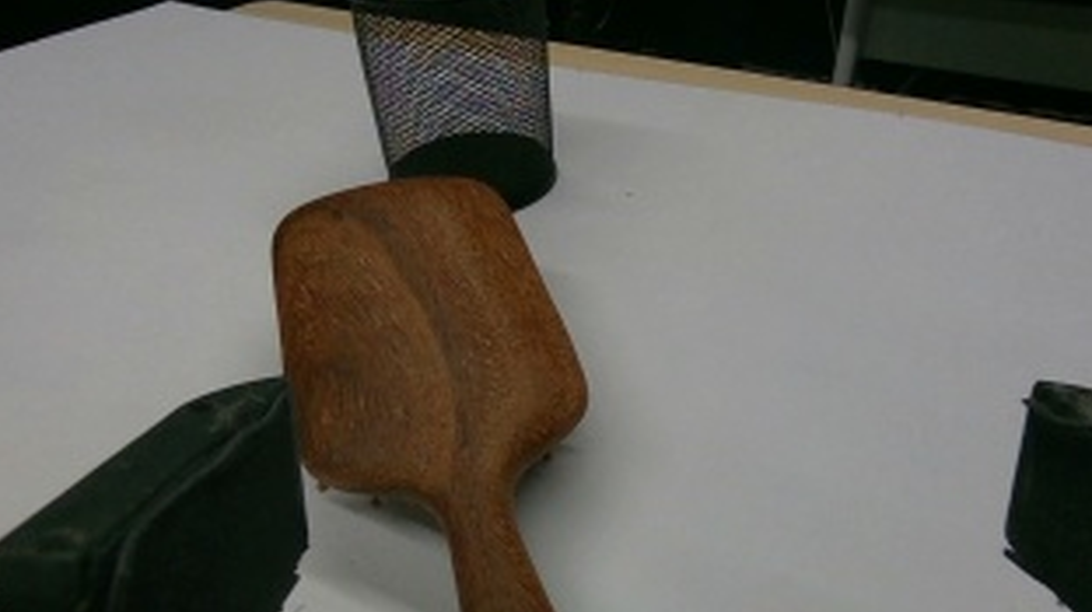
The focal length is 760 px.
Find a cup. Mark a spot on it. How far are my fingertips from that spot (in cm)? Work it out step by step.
Where the fingertips would meet: at (646, 403), depth ≈ 11.2 cm
Cup: at (446, 1), depth ≈ 28.4 cm
Forward = object depth − fingertip depth = 28.4 − 11.2 = 17.2 cm
Right of the fingertips ≈ -6.1 cm
Down from the fingertips ≈ -14.1 cm
Distance = √(forward² + right² + down²) = √(17.2² + (-6.1)² + (-14.1)²) = 23.1 cm
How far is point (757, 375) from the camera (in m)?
0.260
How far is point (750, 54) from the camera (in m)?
1.938
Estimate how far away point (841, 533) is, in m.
0.210
